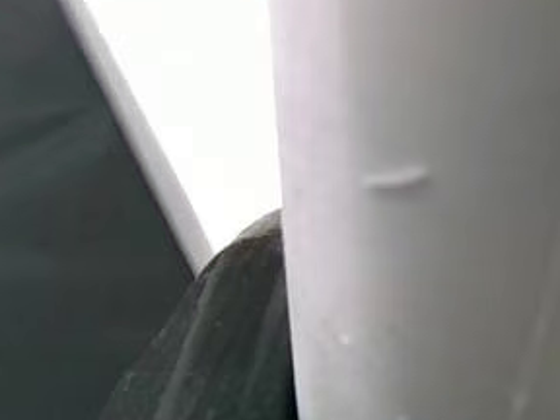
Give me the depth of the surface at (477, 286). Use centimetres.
5.5 centimetres
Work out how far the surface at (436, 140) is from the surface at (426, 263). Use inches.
0.4 inches
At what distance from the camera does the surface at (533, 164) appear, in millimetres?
49 millimetres
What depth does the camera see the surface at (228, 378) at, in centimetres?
6.3 centimetres
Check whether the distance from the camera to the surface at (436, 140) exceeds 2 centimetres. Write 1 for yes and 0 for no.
1
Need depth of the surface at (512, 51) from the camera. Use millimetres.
46 millimetres
